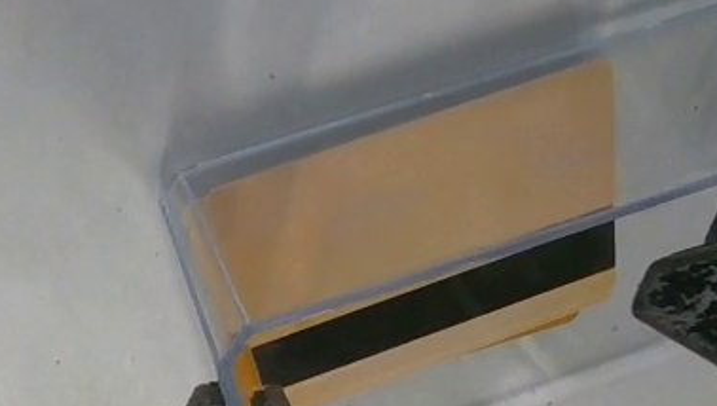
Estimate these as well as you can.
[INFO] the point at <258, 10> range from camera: 15.3 centimetres
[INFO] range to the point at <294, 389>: 18.5 centimetres
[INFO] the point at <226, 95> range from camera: 15.7 centimetres
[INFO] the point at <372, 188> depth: 17.5 centimetres
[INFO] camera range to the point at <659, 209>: 20.7 centimetres
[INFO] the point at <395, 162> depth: 17.5 centimetres
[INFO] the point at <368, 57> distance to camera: 16.5 centimetres
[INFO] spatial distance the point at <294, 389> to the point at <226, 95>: 7.0 centimetres
